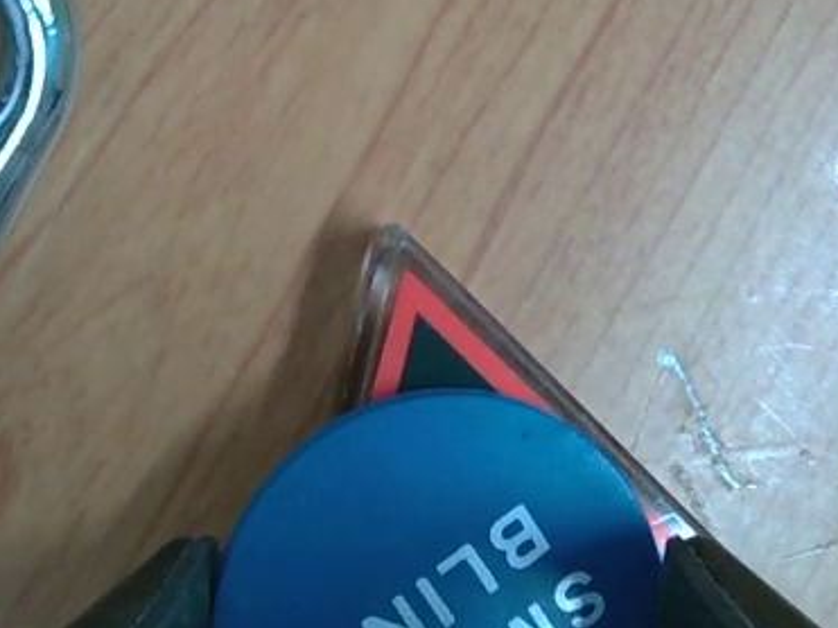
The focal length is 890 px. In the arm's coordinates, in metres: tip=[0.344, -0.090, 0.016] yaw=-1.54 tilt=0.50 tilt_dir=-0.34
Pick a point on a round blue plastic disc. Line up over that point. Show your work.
Round blue plastic disc: at (439, 588)
Where the gripper would land: (436, 597)
Error right in the image ≈ -0.002 m
Error up in the image ≈ 0.004 m
Image right, in the arm's axes = (cos(yaw), sin(yaw)) = (cos(-1.54), sin(-1.54)) = (0.031, -1.000)
Image up, in the arm's axes = (-sin(yaw), cos(yaw)) = (1.000, 0.031)
Move = error right × image right + error up × image up = -0.002 × (0.031, -1.000) + 0.004 × (1.000, 0.031) = (0.004, 0.002) m
Target = tip + move = (0.344, -0.090) + (0.004, 0.002) = (0.348, -0.088) m
Length of the move = √(0.004² + 0.002²) = 0.004 m
Already lined up (within 0.02 m)? 0.004 < 0.02, so yes
